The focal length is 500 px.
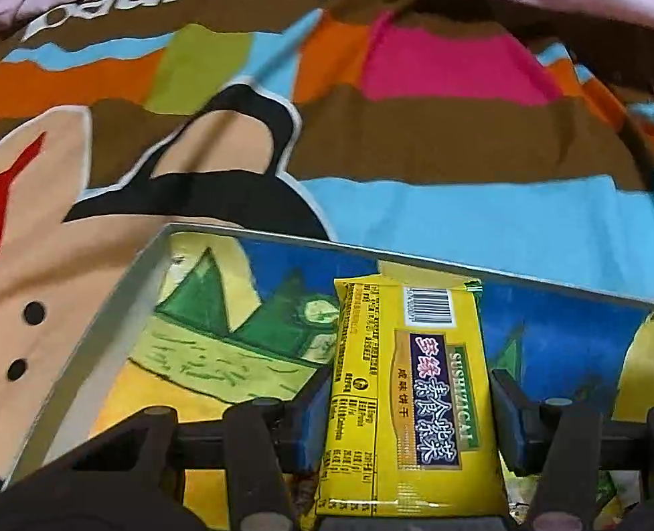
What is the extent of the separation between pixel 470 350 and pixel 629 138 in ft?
0.949

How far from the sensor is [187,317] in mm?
258

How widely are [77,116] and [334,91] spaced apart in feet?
0.577

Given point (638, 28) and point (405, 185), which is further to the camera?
point (638, 28)

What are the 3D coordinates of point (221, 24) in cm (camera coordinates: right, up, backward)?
(-8.8, 18.3, -34.6)

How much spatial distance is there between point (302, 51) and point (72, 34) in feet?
0.729

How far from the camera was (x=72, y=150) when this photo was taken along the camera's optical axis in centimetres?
28.0

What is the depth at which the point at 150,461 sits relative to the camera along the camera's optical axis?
7.9 cm

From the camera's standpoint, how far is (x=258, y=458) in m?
0.081

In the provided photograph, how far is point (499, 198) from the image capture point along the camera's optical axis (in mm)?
286

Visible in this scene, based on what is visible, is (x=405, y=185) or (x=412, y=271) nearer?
(x=412, y=271)

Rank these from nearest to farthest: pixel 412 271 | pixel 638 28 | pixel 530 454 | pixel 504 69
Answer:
pixel 530 454 < pixel 412 271 < pixel 504 69 < pixel 638 28

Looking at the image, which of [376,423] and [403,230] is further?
[403,230]

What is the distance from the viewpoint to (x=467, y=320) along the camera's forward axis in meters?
0.156

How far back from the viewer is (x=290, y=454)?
0.096m

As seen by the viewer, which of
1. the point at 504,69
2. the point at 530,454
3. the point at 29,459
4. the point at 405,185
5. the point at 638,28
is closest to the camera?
the point at 530,454

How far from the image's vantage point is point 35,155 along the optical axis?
10.89 inches

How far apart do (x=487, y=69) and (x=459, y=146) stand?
3.31 inches

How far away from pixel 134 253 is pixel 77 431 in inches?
4.00

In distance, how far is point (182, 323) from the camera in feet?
0.837

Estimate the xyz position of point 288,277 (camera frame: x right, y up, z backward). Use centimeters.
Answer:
(-2.0, -0.6, -26.4)

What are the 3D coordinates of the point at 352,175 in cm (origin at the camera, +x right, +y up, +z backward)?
(1.4, 5.3, -29.1)

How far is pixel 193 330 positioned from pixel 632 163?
1.041ft
